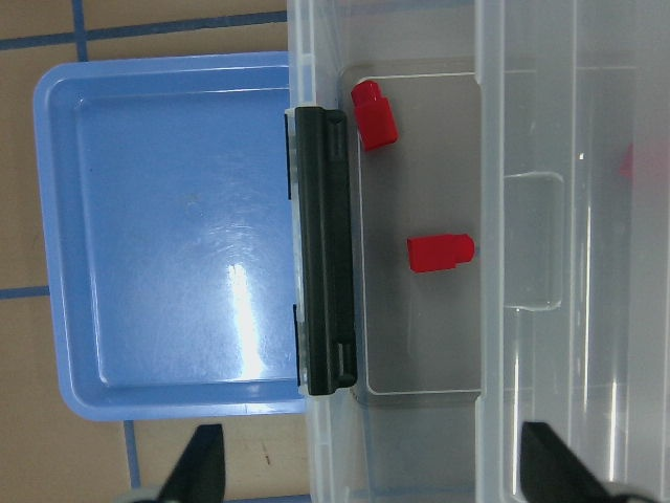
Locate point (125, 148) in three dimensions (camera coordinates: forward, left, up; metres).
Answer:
(0.465, 0.206, 0.099)

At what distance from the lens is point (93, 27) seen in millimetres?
460

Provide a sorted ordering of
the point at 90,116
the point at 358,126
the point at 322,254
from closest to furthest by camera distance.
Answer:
1. the point at 322,254
2. the point at 358,126
3. the point at 90,116

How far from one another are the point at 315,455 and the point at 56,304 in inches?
11.73

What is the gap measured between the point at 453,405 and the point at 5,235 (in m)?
0.474

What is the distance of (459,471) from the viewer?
488 millimetres

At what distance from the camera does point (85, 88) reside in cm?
45.0

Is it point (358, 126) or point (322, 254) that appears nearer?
point (322, 254)

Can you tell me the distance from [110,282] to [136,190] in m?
0.095

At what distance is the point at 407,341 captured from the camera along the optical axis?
1.570 ft

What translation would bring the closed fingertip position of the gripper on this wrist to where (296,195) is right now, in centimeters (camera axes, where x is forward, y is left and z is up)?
(14.5, 3.9, 9.3)

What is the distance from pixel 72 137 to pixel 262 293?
0.769ft

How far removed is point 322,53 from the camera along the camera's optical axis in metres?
0.339

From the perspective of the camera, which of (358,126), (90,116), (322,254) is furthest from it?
(90,116)

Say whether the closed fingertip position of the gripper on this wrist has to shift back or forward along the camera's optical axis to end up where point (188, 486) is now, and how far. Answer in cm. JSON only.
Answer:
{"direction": "back", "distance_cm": 4.9}

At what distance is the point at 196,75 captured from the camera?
1.443 ft

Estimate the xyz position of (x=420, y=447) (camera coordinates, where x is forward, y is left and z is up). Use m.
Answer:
(0.487, -0.081, -0.198)

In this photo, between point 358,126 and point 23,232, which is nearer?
point 358,126

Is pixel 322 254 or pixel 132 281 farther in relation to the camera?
pixel 132 281

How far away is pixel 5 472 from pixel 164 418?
0.194 meters

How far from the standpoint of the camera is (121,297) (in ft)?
1.565

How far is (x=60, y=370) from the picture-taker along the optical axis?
457 mm

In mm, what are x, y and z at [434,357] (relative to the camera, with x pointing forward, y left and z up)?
(480, -95, -106)

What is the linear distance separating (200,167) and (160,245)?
0.086 metres

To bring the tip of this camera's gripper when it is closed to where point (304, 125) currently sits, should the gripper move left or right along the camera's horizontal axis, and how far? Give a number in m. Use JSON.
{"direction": "left", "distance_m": 0.033}

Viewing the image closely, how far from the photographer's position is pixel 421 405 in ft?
1.587

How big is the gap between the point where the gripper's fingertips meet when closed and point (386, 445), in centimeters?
35.7
